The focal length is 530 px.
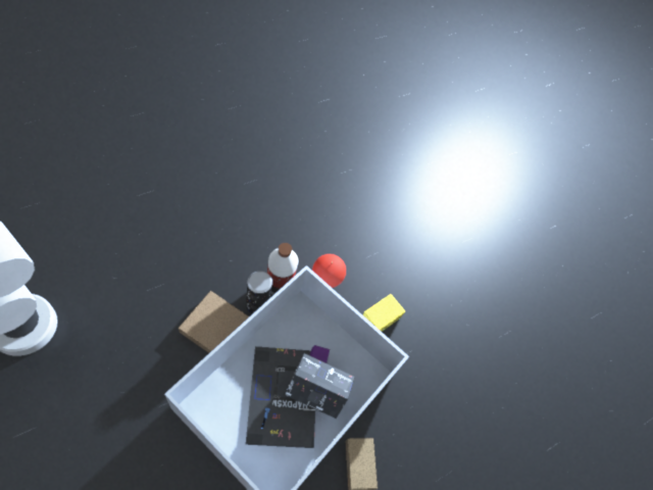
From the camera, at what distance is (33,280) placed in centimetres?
119.9

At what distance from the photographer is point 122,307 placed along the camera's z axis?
3.934ft

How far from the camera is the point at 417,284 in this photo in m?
1.35

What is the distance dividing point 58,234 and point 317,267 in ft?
2.06

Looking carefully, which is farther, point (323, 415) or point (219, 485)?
point (323, 415)

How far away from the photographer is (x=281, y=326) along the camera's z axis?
4.040 feet

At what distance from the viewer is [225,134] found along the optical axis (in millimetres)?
1494

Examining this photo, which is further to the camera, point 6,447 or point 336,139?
point 336,139

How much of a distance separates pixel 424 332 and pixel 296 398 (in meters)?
0.37

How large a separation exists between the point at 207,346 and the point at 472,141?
1015mm

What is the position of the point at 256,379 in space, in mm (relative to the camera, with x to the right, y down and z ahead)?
(-153, 293, 1149)

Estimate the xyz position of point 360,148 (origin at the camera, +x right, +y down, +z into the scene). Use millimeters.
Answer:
(100, -283, 1544)

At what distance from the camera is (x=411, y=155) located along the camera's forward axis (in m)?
1.56

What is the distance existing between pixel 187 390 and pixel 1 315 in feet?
1.23

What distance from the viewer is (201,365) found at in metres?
1.05

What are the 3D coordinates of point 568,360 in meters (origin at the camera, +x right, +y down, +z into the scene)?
(0.601, 0.287, 1.303)

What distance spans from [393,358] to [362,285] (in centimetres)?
22.6

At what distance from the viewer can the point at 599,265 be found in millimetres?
1463

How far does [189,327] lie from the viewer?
1171 mm

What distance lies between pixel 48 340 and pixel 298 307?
550 mm
